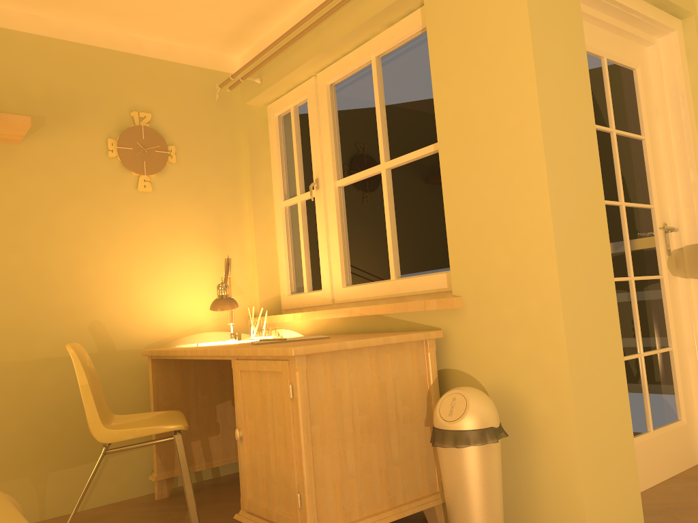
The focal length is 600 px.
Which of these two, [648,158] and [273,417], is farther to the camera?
[648,158]

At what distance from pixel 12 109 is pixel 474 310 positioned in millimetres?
2327

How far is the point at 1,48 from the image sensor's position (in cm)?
286

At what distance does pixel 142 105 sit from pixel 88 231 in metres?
0.76

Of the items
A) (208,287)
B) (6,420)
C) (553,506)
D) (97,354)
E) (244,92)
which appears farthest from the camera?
(244,92)

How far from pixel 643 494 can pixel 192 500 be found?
1.77 meters

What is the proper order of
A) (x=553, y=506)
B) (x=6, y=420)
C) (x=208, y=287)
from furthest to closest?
(x=208, y=287), (x=6, y=420), (x=553, y=506)

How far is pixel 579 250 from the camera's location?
203 centimetres

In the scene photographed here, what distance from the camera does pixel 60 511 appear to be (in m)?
2.77

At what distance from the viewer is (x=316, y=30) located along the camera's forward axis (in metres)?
2.99

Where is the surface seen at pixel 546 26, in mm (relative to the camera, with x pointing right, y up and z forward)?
(679, 810, 2079)

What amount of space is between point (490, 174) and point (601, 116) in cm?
84

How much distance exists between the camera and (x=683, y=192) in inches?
113

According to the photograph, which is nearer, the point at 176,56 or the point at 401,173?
the point at 401,173

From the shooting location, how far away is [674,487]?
246 centimetres

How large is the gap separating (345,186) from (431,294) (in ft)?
2.63

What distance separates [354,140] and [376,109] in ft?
0.74

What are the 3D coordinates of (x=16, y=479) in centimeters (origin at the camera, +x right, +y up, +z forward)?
(-148, -97, 268)

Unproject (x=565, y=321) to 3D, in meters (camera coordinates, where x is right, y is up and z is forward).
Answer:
(0.69, -0.19, 1.93)

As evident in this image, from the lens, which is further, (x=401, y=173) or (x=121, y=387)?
(x=121, y=387)

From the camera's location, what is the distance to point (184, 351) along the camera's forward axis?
2.56 m

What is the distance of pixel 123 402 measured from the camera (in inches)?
118

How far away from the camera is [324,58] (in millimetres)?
3046
